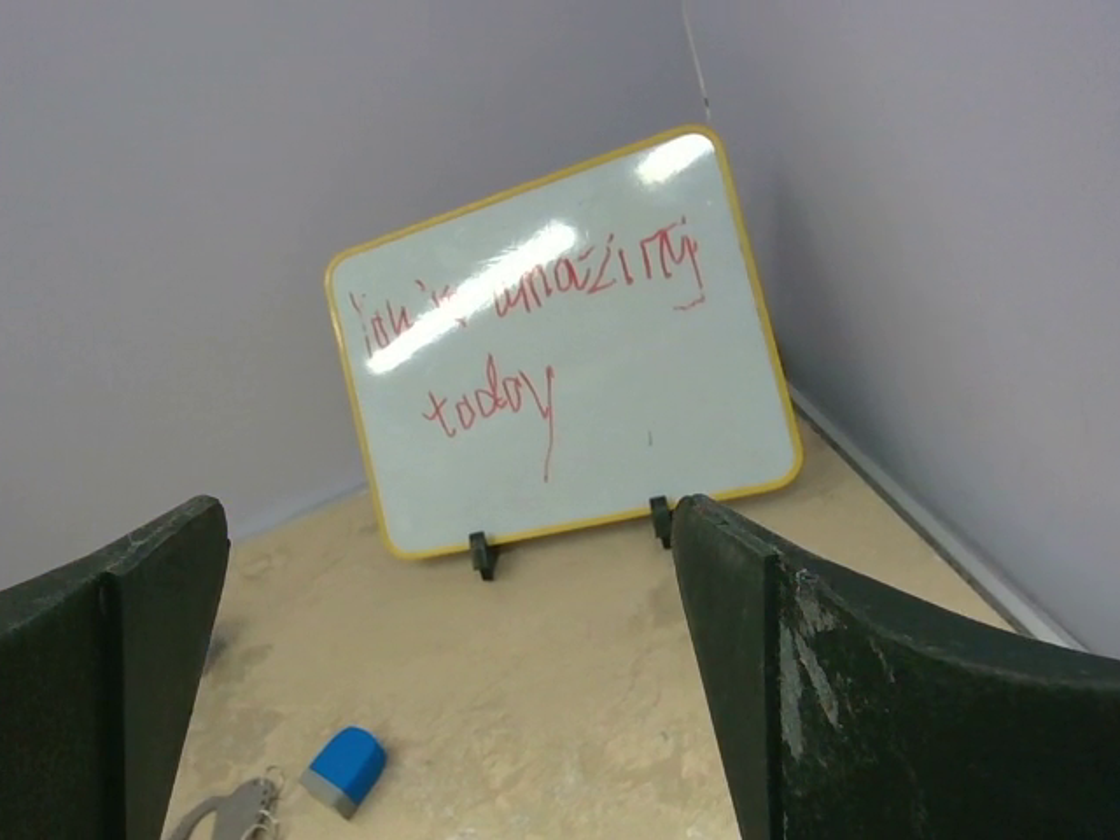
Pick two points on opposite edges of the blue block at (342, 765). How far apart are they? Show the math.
Physical size ≈ 4.2 cm
Opposite edges: (322, 750), (371, 786)
Apparent size = sqrt((371 - 322)^2 + (786 - 750)^2) = 61 px
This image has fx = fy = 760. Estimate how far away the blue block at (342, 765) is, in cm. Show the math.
Depth = focal length * physical size / apparent size = 760 * 4.2 / 61 = 52.3 cm
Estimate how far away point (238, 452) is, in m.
0.825
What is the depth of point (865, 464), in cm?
57.8
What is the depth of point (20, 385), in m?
0.762
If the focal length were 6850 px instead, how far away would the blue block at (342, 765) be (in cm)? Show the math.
Depth = focal length * physical size / apparent size = 6850 * 4.2 / 61 = 471.6 cm
